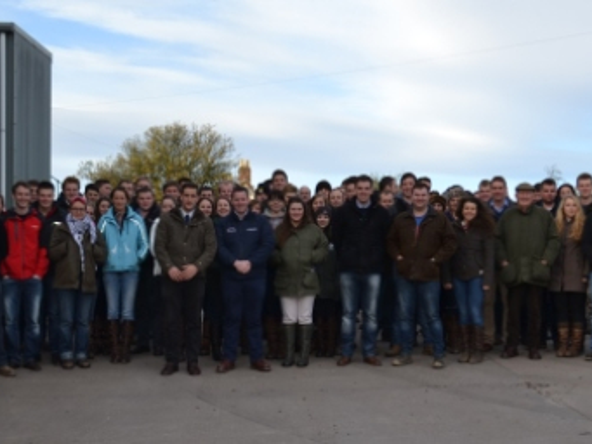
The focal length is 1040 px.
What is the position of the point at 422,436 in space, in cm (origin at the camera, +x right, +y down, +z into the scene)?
(87, 147, 715)

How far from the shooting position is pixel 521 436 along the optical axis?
7.06 meters

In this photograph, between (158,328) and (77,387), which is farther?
(158,328)

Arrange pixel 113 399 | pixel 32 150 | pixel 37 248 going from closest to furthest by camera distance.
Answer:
1. pixel 113 399
2. pixel 37 248
3. pixel 32 150

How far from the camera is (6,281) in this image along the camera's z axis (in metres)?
10.7

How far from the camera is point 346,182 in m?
12.7

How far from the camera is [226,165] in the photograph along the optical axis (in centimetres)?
4919

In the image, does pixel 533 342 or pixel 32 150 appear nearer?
pixel 533 342

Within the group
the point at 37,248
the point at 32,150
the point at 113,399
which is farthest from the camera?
the point at 32,150

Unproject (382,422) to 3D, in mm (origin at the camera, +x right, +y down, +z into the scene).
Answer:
(640, 1477, 7681)

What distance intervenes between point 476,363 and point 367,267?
1.53m

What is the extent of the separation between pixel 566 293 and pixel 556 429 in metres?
4.46

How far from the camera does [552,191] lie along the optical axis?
12.7 m

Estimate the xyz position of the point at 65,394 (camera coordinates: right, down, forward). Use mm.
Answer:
(-2008, 1504, 9149)

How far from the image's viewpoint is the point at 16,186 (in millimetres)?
10734

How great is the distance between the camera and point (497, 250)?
1161 cm

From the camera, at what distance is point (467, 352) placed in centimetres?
1106

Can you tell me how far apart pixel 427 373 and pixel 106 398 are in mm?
3180

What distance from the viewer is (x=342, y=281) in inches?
440

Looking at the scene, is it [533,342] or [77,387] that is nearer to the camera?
[77,387]

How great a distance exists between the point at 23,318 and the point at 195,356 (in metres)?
1.95

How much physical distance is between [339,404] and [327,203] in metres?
4.37

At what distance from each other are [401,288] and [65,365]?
3.60m
